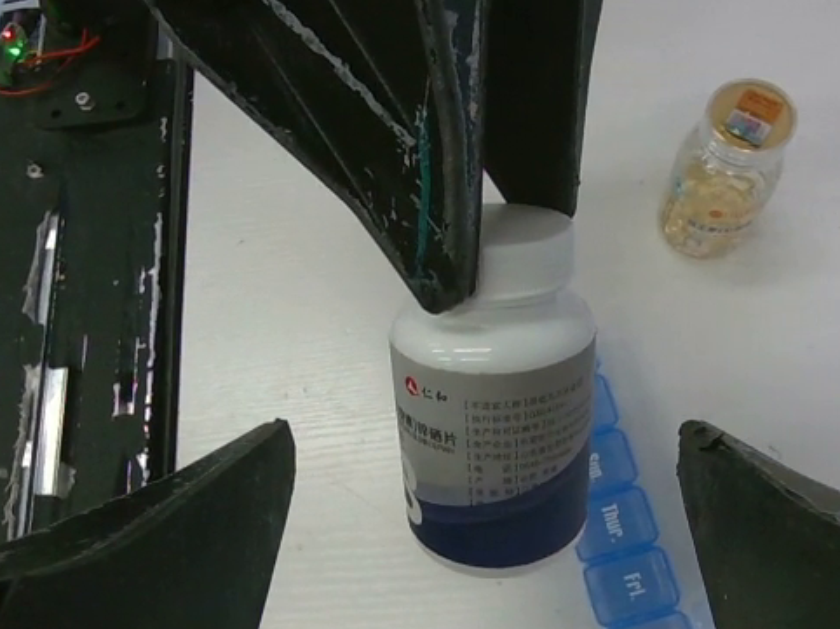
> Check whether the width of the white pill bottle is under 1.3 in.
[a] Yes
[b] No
b
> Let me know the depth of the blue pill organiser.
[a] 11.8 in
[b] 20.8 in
a
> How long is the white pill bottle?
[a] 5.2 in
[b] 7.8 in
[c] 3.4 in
c
